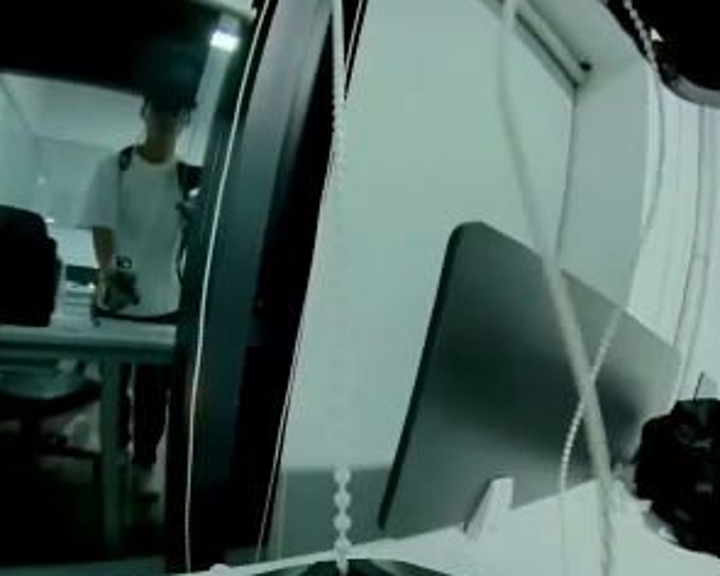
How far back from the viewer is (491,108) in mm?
756

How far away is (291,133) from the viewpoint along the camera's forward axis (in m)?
0.557

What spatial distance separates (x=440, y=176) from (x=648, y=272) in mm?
645

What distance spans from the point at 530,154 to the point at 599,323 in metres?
0.616

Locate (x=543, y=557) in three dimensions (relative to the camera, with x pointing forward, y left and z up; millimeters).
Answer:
(268, -180, -242)

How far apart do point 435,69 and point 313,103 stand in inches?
9.83

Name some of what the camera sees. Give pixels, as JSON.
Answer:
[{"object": "person", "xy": [147, 247]}, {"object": "beads", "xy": [340, 372]}]

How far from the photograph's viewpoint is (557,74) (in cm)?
92.3

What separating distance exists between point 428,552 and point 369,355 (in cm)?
37.1

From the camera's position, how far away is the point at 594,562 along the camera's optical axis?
0.271 meters

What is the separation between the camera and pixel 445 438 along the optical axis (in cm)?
24.5

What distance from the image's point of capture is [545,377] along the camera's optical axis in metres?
0.313

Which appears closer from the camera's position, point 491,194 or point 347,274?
point 347,274

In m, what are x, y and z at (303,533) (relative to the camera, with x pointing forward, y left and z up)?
(0.533, 0.094, -0.417)

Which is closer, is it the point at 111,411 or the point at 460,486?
the point at 460,486

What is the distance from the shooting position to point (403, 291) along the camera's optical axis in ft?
2.102

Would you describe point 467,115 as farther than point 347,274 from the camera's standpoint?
Yes

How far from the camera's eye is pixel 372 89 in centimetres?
58.0
